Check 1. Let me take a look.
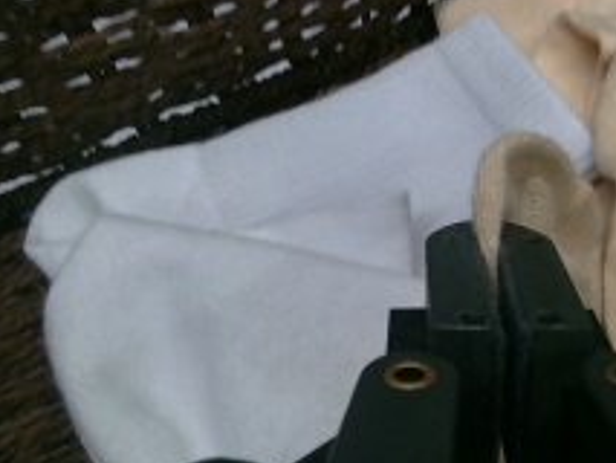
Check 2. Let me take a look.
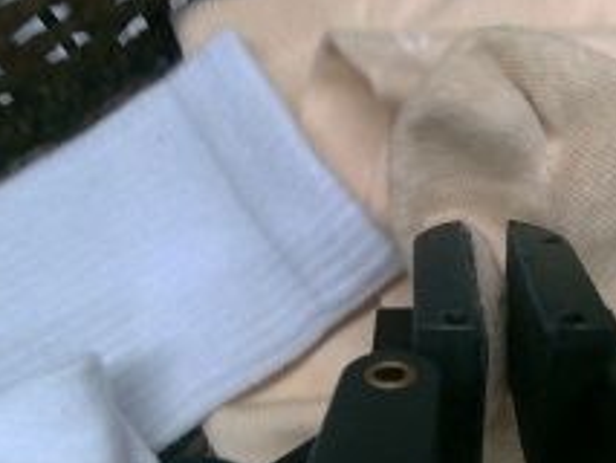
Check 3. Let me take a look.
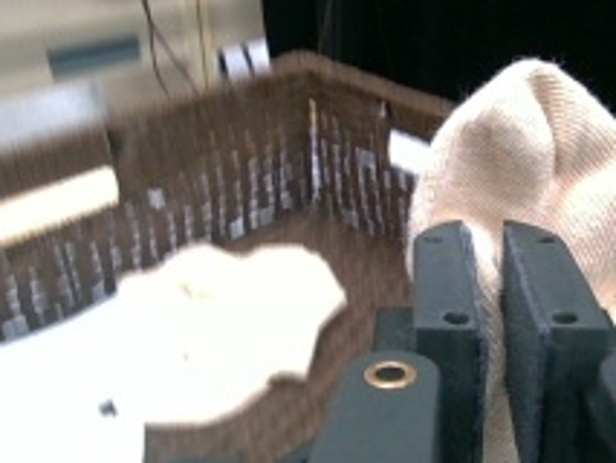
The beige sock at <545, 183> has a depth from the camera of 11.4 cm.
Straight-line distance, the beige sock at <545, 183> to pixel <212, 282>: 28.5 cm.
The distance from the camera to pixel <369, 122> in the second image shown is 12.9 cm.
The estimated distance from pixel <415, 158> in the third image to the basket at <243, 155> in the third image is 12.2 cm.
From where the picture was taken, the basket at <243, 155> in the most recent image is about 45.3 cm away.
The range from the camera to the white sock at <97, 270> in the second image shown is 14.0 cm.
